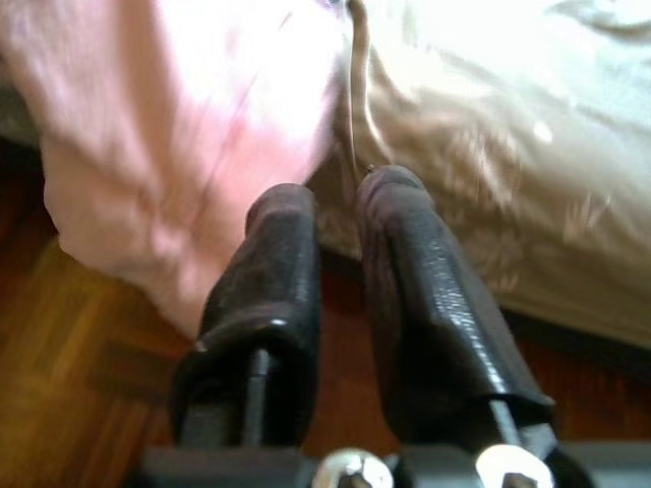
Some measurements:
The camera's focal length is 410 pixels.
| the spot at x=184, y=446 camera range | 6.4 centimetres |
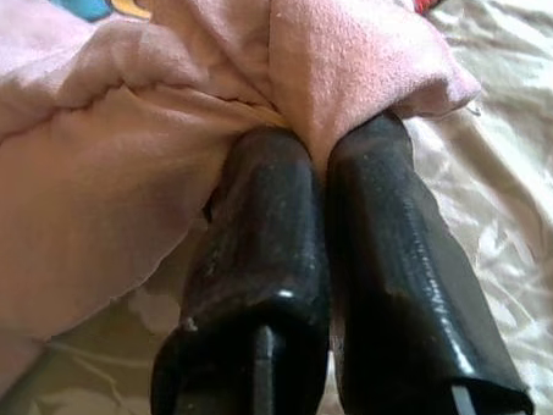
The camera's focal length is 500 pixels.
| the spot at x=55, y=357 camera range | 29.9 centimetres |
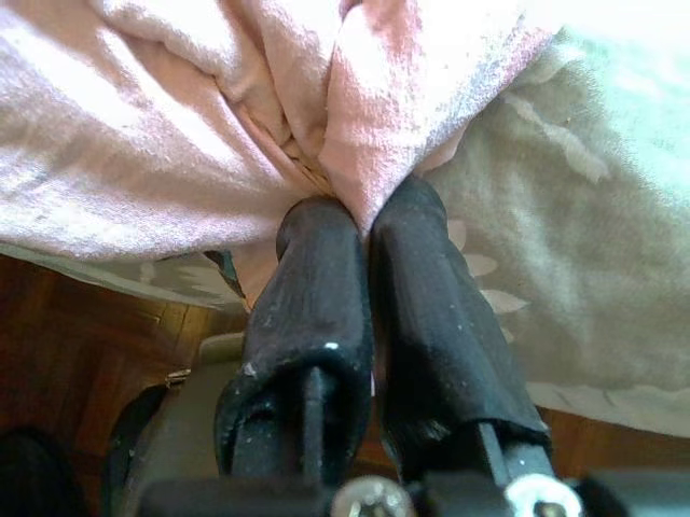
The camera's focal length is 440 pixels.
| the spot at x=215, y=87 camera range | 8.3 centimetres |
